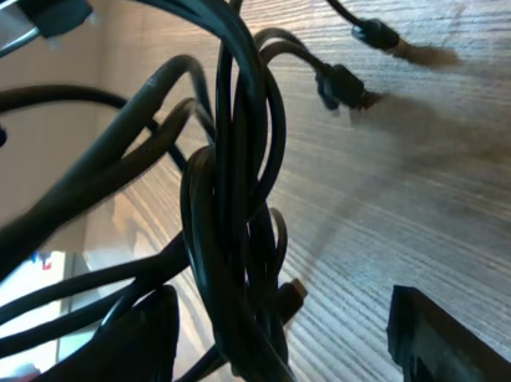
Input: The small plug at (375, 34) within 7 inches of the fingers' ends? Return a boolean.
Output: true
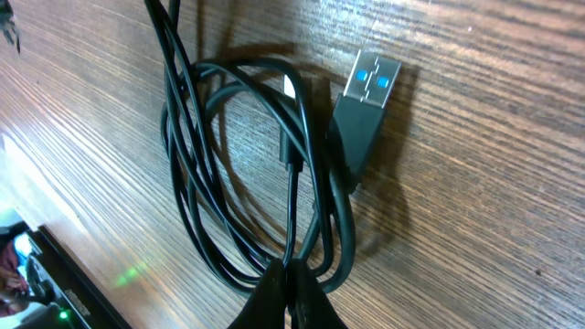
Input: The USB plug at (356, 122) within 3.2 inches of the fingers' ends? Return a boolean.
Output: true
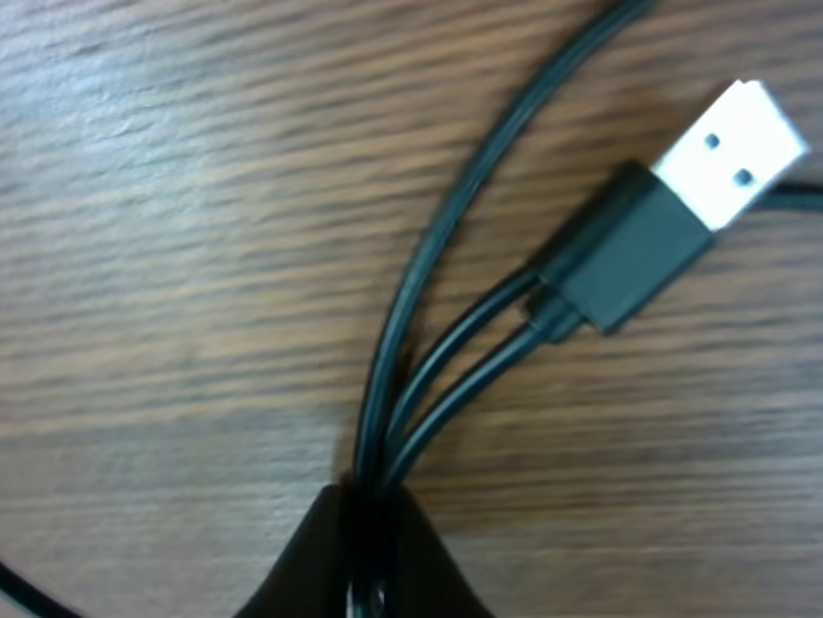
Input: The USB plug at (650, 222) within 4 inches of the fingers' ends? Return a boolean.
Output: true
